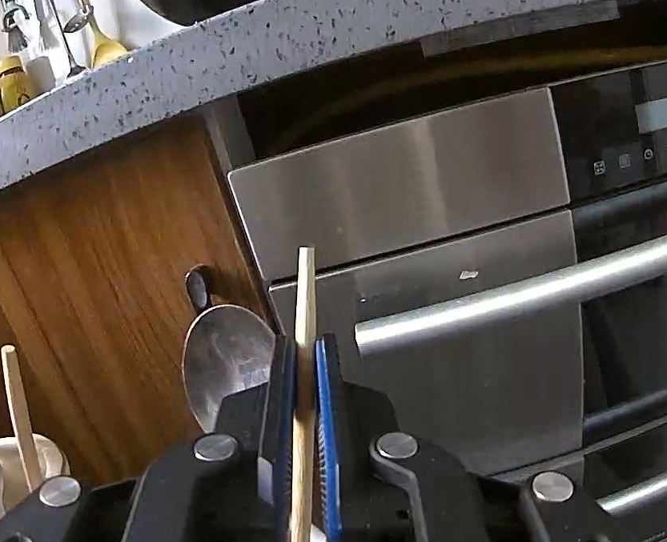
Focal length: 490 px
**Question:** whether the steel oven at (627, 267) is farther from the viewer than the spot at pixel (31, 473)
(Y/N)
**Answer:** Y.

